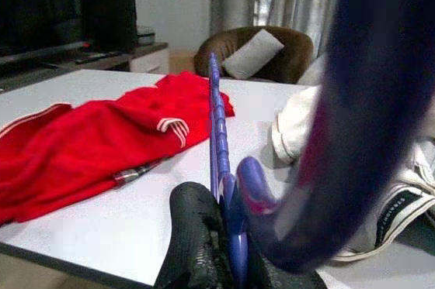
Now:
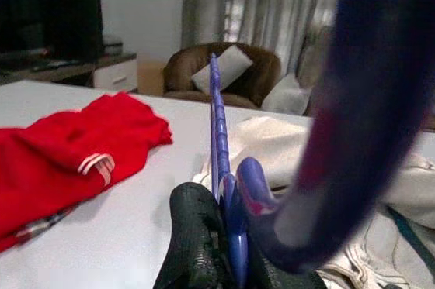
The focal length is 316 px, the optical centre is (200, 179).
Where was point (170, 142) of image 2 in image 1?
[233, 114]
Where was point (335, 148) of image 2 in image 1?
on the gripper
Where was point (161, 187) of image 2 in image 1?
[234, 147]
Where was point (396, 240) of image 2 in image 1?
out of view
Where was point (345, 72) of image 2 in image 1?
on the gripper
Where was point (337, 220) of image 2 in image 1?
on the gripper
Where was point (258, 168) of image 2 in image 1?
on the gripper
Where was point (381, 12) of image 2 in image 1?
on the gripper
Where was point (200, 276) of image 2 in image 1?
on the gripper
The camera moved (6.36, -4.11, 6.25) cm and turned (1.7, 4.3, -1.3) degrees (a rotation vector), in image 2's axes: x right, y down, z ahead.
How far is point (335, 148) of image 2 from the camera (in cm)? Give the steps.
In image 1: it moves with the camera, so can't triangulate
Depth: about 6.5 cm
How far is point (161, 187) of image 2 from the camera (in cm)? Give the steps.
In image 1: (234, 147)
Lens distortion: small
Without the rotation = (234, 147) rotated by (-1.7, -4.3, 1.3) degrees = (211, 157)
Shift in x = 211 - 161 = 50 px
Pixels from centre = 211 - 200 = 11 px
Depth = (focal length * move right - pixels from centre * move ahead) / shift = (316 * 6.36 - 11 * 6.25) / 50 = (2009.76 - 68.75) / 50 = 1941.01 / 50 = 38.8 cm
